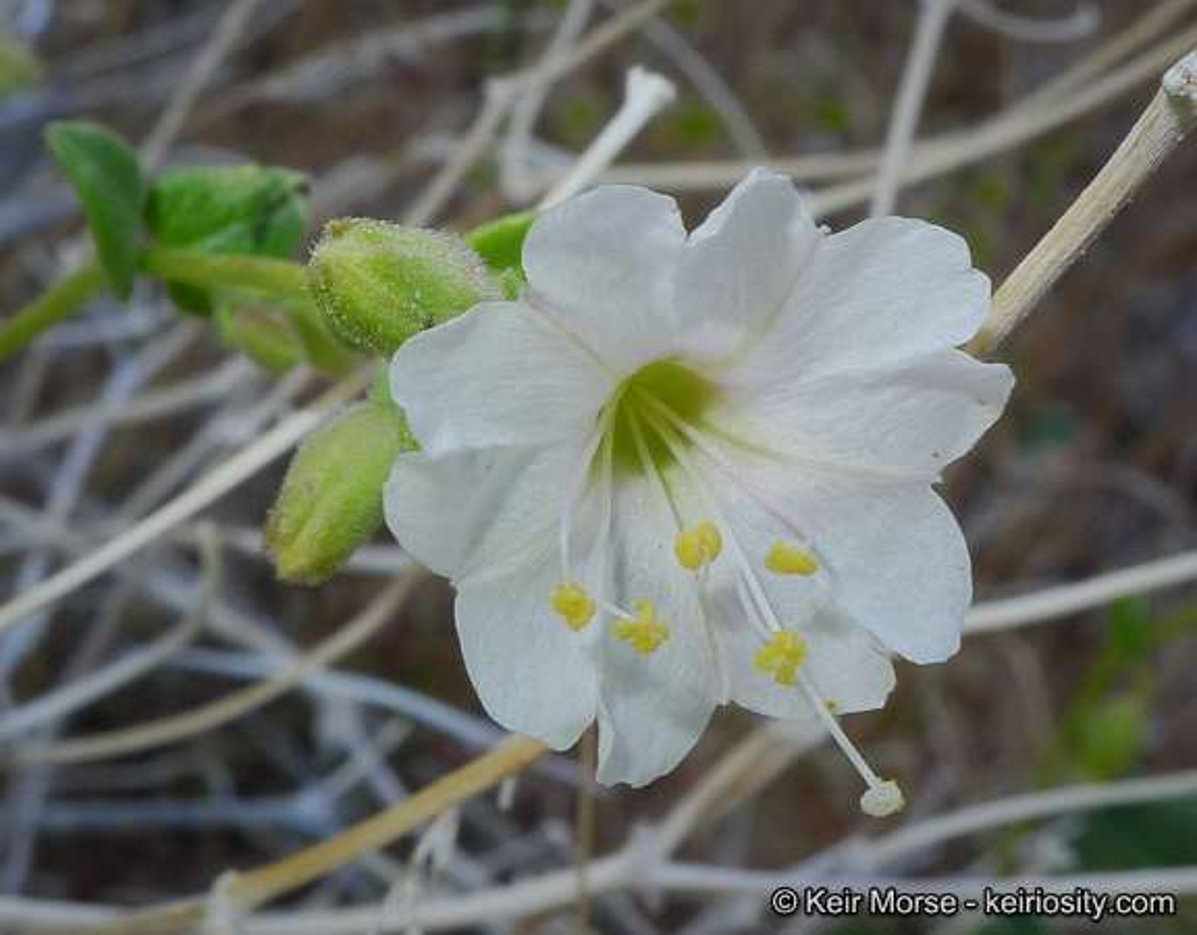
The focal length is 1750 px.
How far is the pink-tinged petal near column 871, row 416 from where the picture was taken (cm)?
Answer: 4.1 cm.
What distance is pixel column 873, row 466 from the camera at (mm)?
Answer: 42 mm.
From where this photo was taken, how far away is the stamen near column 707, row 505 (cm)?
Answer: 4.3 cm.
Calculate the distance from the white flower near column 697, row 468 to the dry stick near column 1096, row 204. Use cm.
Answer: 1.1 cm.
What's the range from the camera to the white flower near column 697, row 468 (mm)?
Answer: 44 mm.
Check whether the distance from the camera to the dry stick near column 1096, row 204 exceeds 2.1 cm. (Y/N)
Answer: Y.
